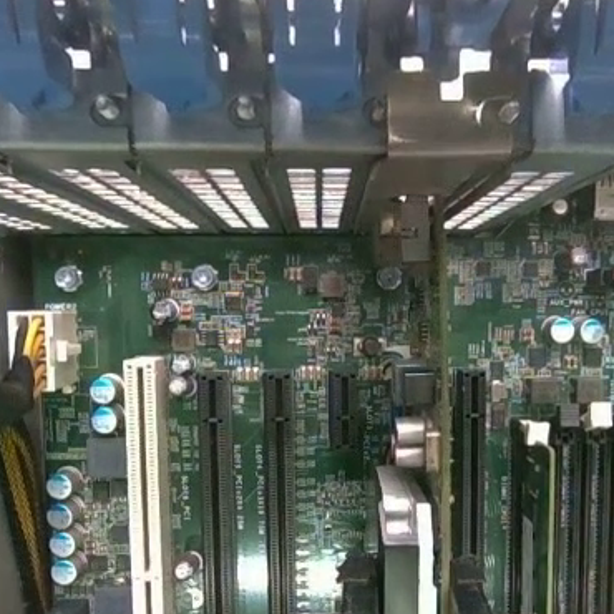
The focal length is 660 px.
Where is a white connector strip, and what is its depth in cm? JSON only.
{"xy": [143, 370], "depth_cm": 19.4}
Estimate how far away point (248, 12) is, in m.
0.095
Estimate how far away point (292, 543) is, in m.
0.214
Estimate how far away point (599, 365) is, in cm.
21.9
